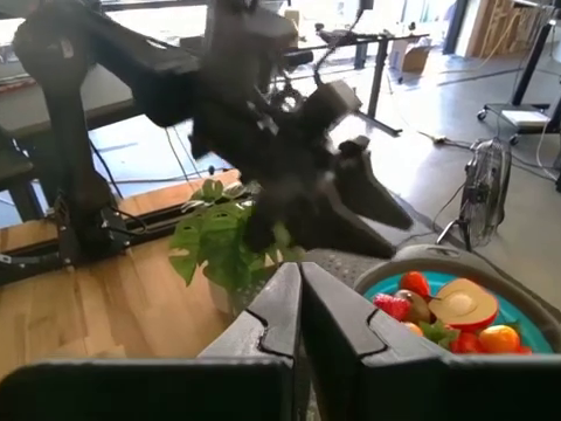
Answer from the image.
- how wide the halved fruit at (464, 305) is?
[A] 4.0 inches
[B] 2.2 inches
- B
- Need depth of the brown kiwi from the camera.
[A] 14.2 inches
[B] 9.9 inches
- A
